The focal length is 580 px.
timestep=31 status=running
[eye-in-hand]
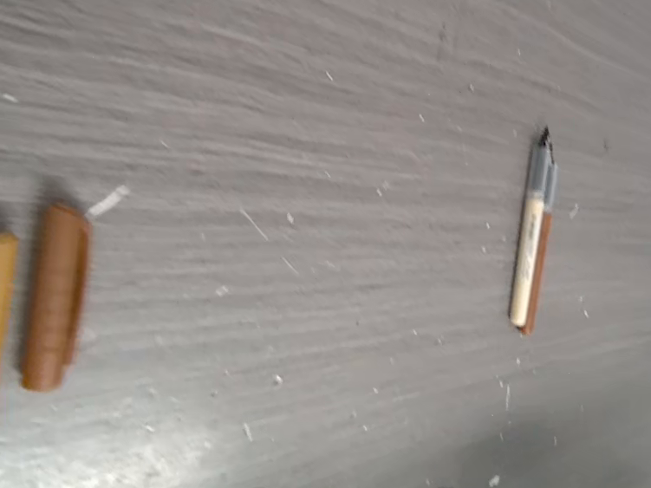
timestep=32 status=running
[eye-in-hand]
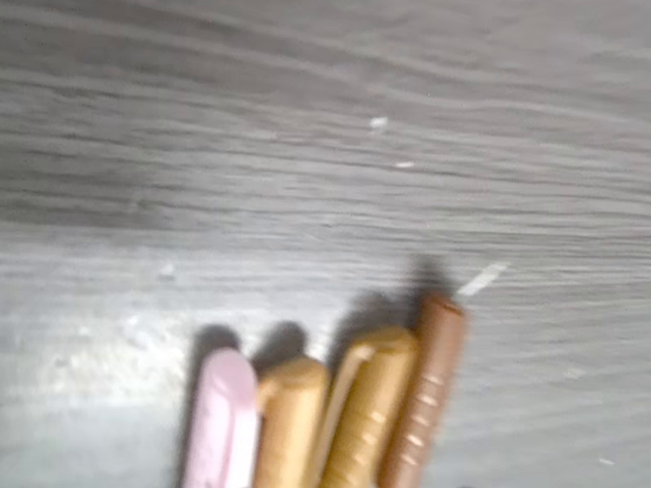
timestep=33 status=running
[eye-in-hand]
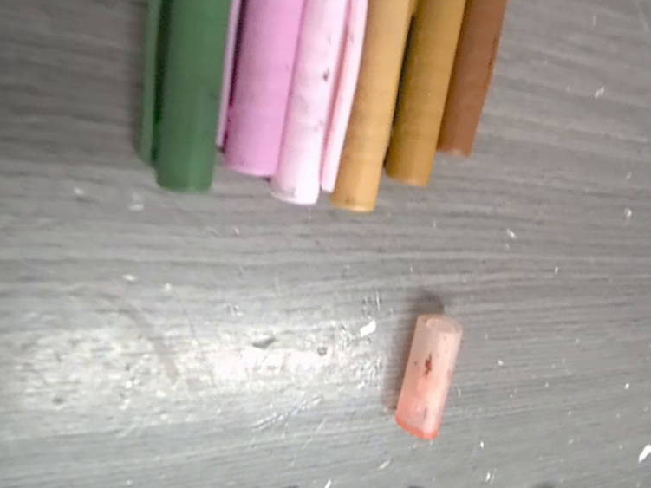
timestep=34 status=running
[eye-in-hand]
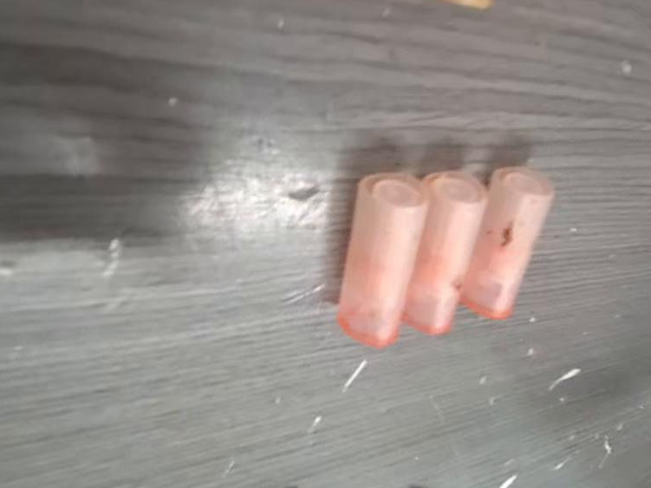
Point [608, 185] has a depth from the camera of 0.173 m.
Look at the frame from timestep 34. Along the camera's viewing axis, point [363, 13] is 0.104 m out.
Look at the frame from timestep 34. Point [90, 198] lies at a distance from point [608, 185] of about 0.146 m.
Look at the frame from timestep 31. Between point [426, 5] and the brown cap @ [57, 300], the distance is 0.218 m.
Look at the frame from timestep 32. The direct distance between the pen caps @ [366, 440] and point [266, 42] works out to 0.097 m.
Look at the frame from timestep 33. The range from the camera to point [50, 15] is 0.123 m.
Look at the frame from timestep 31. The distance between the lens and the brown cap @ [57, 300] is 0.194 m.
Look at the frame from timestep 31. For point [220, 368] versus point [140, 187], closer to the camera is point [140, 187].
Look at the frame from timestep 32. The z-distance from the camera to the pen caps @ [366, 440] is 0.154 m.
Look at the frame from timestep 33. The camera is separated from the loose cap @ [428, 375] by 0.189 m.
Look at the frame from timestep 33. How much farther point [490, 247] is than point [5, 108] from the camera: 0.076 m.
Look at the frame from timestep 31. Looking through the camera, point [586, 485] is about 0.526 m away.
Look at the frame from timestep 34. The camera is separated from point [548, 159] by 0.154 m.
